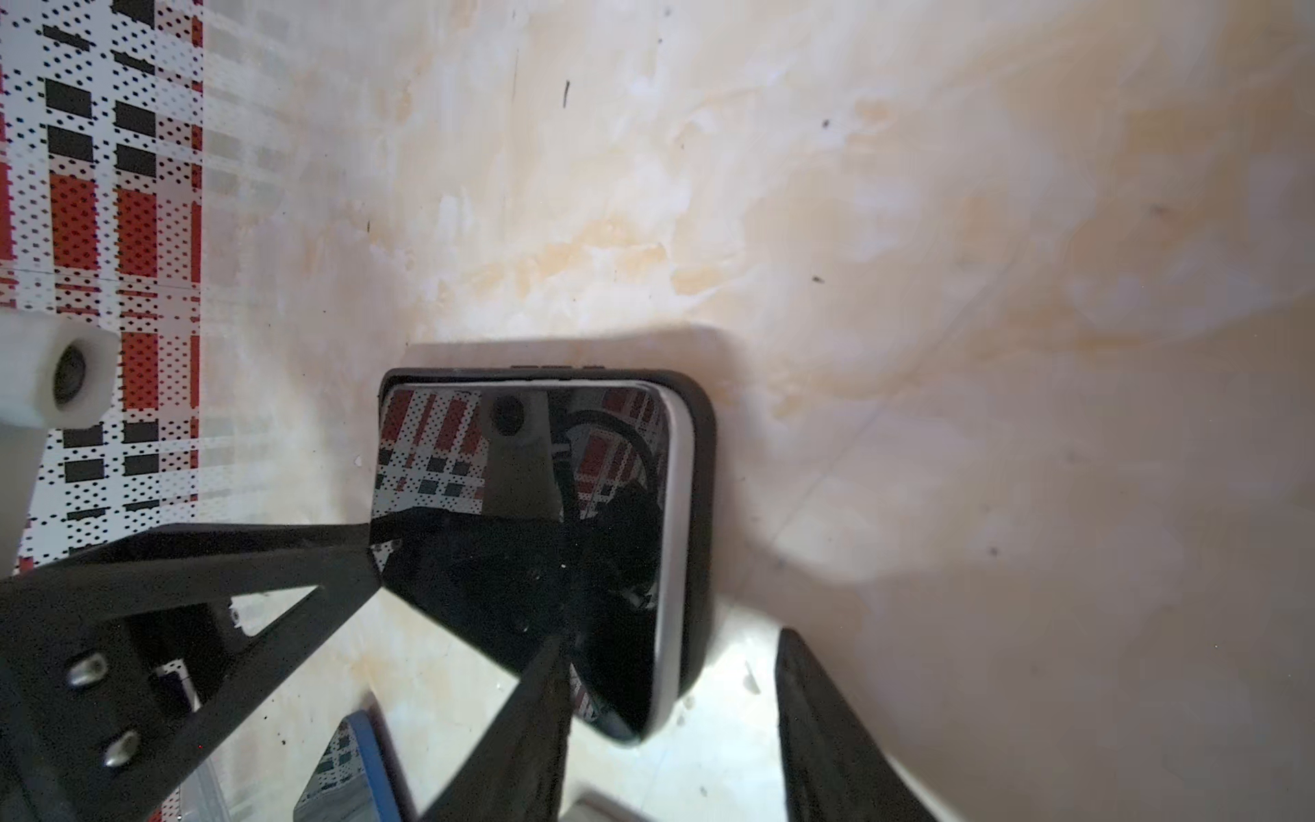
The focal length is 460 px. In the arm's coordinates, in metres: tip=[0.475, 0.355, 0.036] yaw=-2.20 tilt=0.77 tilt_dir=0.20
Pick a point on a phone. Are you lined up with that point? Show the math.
Phone: pixel (541, 518)
Spot straight below the gripper: (667, 660)
Offset right in the image ≈ -0.039 m
Offset up in the image ≈ 0.023 m
Image right, in the arm's axes = (cos(yaw), sin(yaw)) = (cos(-2.20), sin(-2.20)) = (-0.589, -0.808)
Image up, in the arm's axes = (-sin(yaw), cos(yaw)) = (0.808, -0.589)
Move = offset right × image right + offset up × image up = -0.039 × (-0.589, -0.808) + 0.023 × (0.808, -0.589) = (0.042, 0.018) m
Target = tip + move = (0.475, 0.355) + (0.042, 0.018) = (0.517, 0.373) m
Length of the move = √(0.042² + 0.018²) = 0.046 m
Lined up (within 0.02 m)? 0.046 ≥ 0.02, so no
